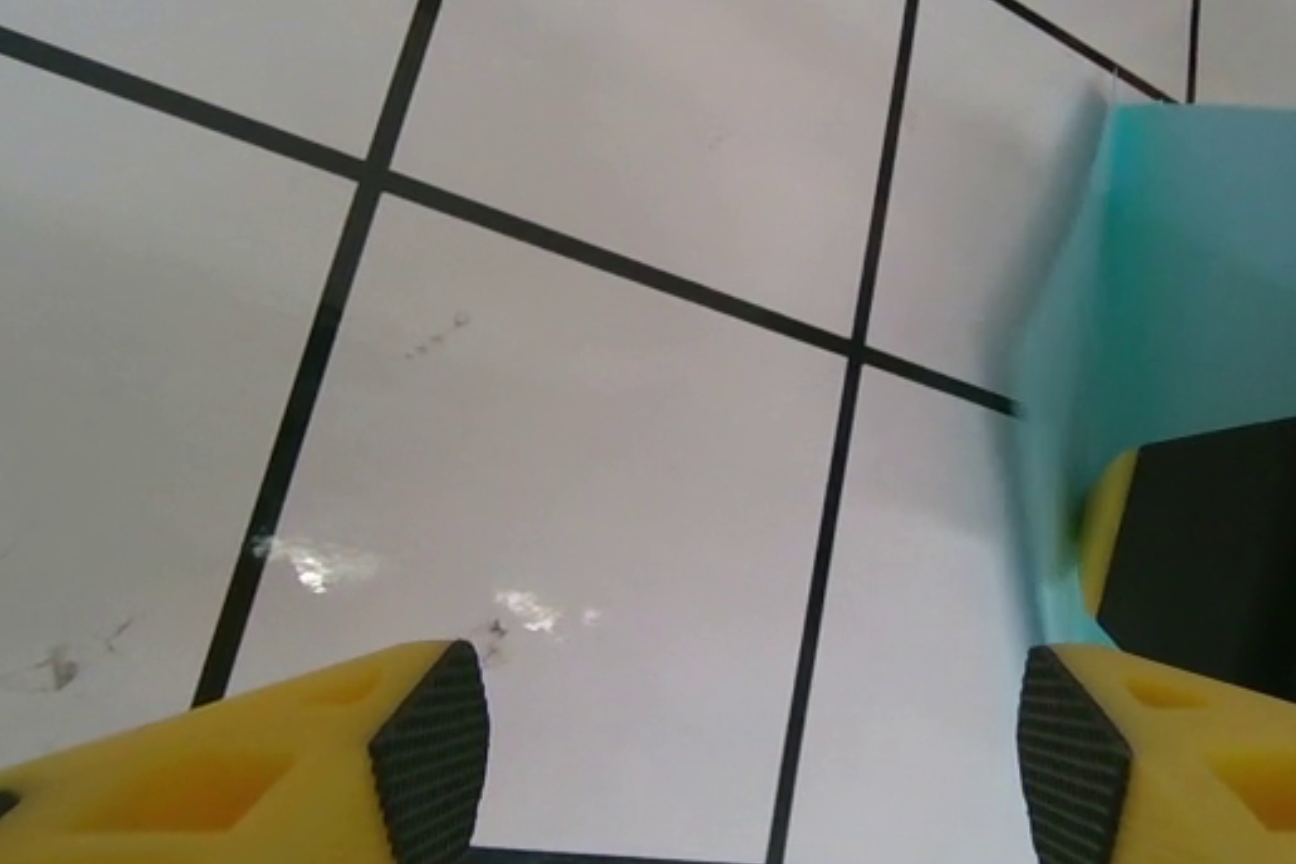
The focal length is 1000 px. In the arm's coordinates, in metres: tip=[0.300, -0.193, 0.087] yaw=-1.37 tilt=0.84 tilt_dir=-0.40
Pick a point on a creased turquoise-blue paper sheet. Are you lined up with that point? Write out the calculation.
Creased turquoise-blue paper sheet: pixel (1204, 302)
Where the gripper would land if it went straight down: (485, 621)
Error right in the picture ≈ 0.166 m
Error up in the picture ≈ 0.068 m
Picture right, in the arm's axes = (cos(yaw), sin(yaw)) = (cos(-1.37), sin(-1.37)) = (0.199, -0.980)
Picture up, in the arm's axes = (-sin(yaw), cos(yaw)) = (0.980, 0.199)
Move = error right × picture right + error up × picture up = 0.166 × (0.199, -0.980) + 0.068 × (0.980, 0.199) = (0.100, -0.149) m
New position = tip + move = (0.300, -0.193) + (0.100, -0.149) = (0.400, -0.342) m
Length of the move = √(0.100² + (-0.149)²) = 0.179 m
Lined up (within 0.02 m)? 0.179 ≥ 0.02, so no
